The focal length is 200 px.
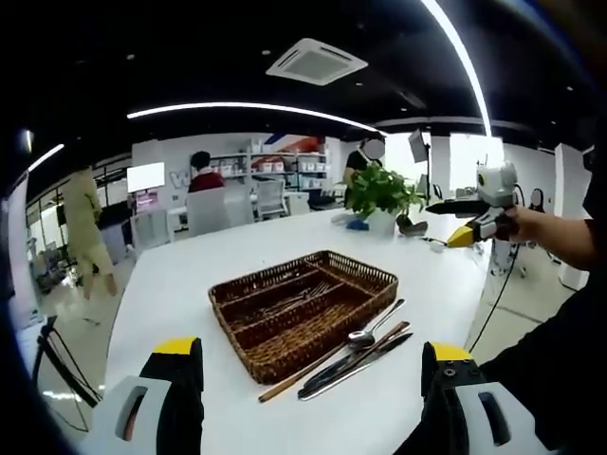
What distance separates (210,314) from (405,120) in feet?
16.54

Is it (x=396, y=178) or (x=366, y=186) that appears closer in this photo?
(x=396, y=178)

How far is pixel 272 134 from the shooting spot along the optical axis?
4634 millimetres

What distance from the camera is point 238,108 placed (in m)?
3.35

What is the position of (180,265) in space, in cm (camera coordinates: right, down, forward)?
(-50.5, 7.8, 63.0)

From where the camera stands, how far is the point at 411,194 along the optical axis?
30.85 inches

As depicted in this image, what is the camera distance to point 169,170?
360.4cm

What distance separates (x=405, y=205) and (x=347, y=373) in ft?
2.35

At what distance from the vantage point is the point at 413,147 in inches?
74.47

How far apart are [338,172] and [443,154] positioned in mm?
3020

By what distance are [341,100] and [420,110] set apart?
1.68m

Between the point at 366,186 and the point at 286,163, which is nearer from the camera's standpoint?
the point at 366,186

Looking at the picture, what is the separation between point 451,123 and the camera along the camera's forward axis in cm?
299.1

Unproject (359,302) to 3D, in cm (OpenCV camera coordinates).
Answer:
(9.2, 11.7, 38.9)

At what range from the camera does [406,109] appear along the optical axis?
3147 millimetres

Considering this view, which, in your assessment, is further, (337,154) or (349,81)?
(337,154)

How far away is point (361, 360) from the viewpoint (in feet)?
0.89

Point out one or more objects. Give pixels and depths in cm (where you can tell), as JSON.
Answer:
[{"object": "ceiling vent", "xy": [316, 62]}, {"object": "white table", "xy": [190, 275], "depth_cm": 55.7}, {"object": "spoon", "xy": [365, 332], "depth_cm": 32.8}, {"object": "dark knife", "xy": [355, 365], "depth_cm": 26.2}]
